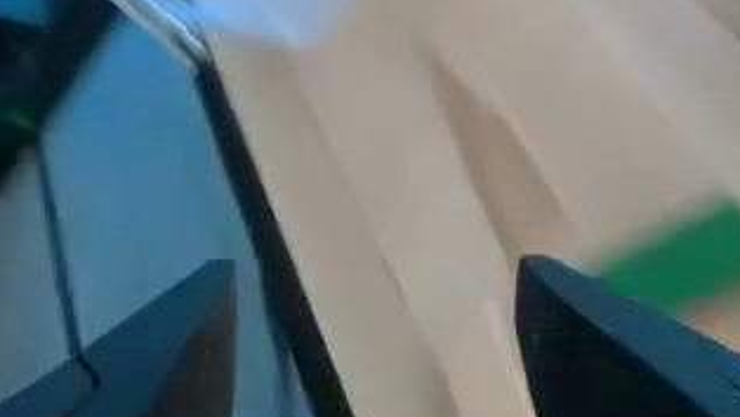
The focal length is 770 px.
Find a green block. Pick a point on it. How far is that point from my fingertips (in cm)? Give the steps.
Where the fingertips would meet: at (389, 286), depth ≈ 10.9 cm
Green block: at (684, 255), depth ≈ 24.6 cm
Ahead = object depth - fingertip depth = 24.6 - 10.9 = 13.7 cm
Right of the fingertips ≈ 10.9 cm
Down from the fingertips ≈ 1.4 cm
Straight-line distance = √(ahead² + right² + down²) = √(13.7² + 10.9² + 1.4²) = 17.6 cm
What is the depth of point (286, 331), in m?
0.382
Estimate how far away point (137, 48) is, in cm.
56.4
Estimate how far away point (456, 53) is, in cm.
35.0
